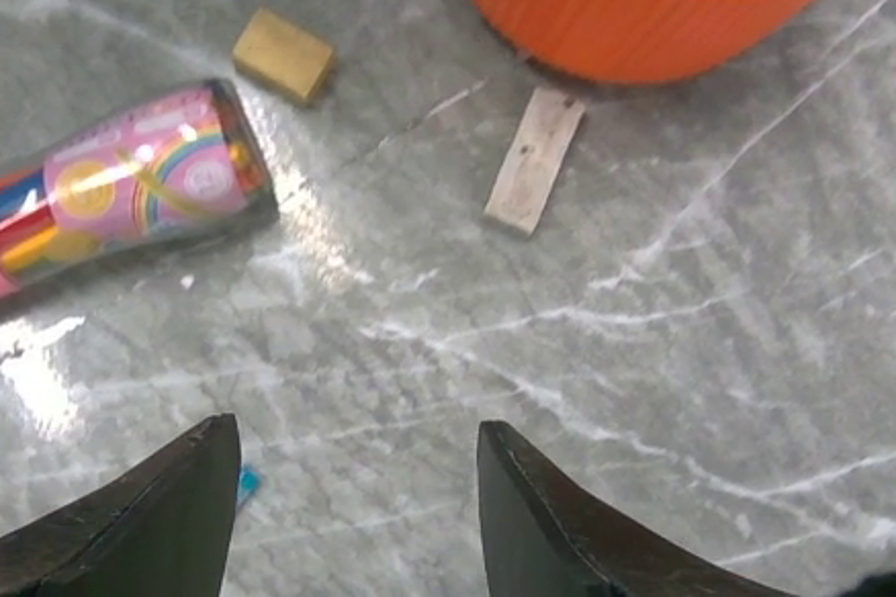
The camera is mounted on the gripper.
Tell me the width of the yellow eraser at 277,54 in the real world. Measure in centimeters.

About 2.4 cm.

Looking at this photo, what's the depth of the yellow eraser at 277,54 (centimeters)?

The depth is 29.7 cm.

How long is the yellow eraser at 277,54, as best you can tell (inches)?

My estimate is 1.4 in.

